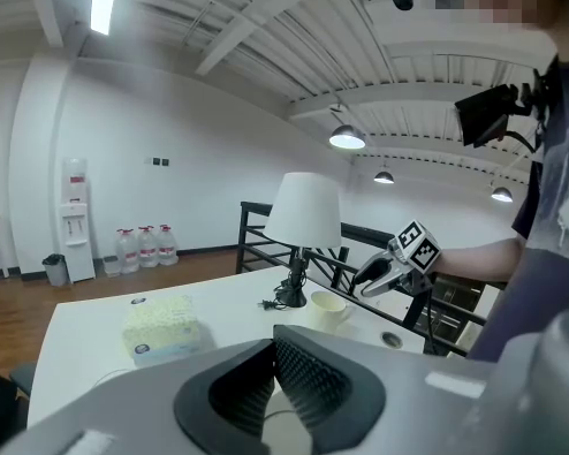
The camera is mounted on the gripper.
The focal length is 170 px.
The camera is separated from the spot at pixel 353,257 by 3.6m.
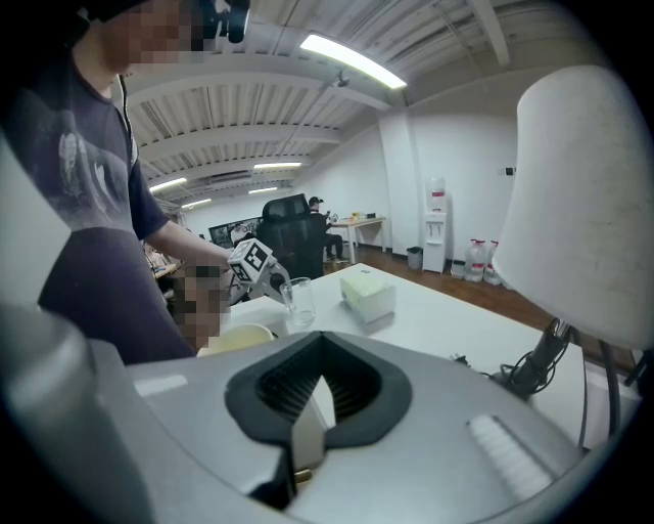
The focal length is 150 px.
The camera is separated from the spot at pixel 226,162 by 3.3m.
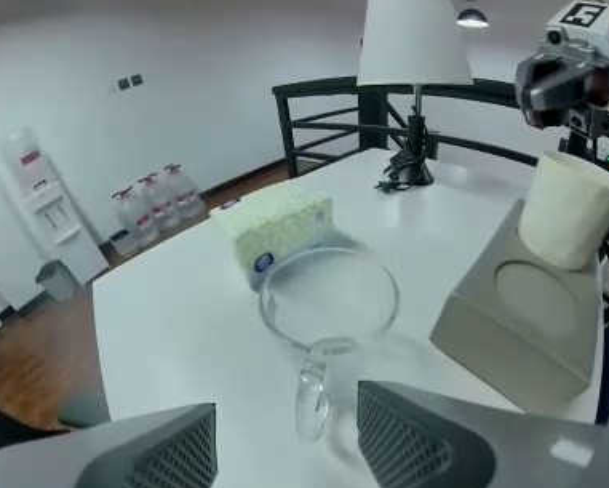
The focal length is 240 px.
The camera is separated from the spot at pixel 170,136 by 2.0m.
